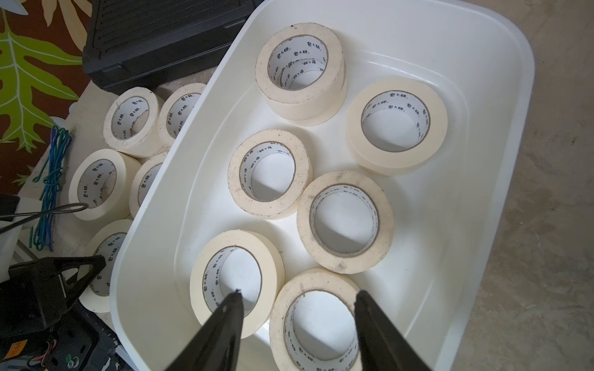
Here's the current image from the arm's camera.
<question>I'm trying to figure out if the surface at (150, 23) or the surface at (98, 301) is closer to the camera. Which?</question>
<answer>Comparing the surface at (150, 23) and the surface at (98, 301), the smaller distance from the camera belongs to the surface at (98, 301).</answer>
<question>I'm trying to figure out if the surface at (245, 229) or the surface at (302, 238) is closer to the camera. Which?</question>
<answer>Comparing the surface at (245, 229) and the surface at (302, 238), the smaller distance from the camera belongs to the surface at (302, 238).</answer>
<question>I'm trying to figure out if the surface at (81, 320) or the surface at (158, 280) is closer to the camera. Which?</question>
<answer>Comparing the surface at (81, 320) and the surface at (158, 280), the smaller distance from the camera belongs to the surface at (158, 280).</answer>
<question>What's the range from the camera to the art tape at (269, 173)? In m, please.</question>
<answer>The art tape at (269, 173) is at a depth of 0.319 meters.</answer>
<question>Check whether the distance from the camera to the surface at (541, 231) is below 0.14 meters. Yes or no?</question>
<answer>no</answer>
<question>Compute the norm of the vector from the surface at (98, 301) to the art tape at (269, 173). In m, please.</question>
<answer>From the surface at (98, 301) to the art tape at (269, 173) it is 0.300 meters.</answer>
